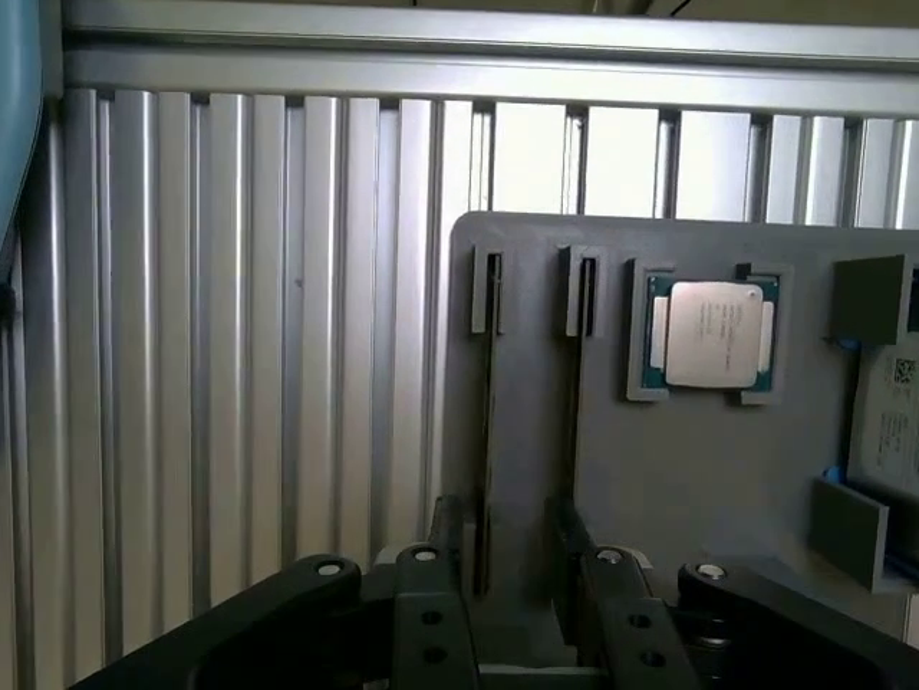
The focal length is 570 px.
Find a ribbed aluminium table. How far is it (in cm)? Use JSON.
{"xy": [217, 360], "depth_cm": 24.6}
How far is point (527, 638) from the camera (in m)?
0.246
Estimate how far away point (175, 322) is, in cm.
24.5
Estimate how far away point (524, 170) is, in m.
0.240
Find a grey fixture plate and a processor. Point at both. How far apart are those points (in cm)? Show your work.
Grey fixture plate: at (689, 475), depth ≈ 24.2 cm
Processor: at (708, 332), depth ≈ 22.5 cm
Difference across the image ≈ 6.1 cm
Depth difference = 24.2 − 22.5 = 1.7 cm
Straight-line distance = √(difference across the image² + depth difference²) = √(6.1² + 1.7²) = 6.3 cm
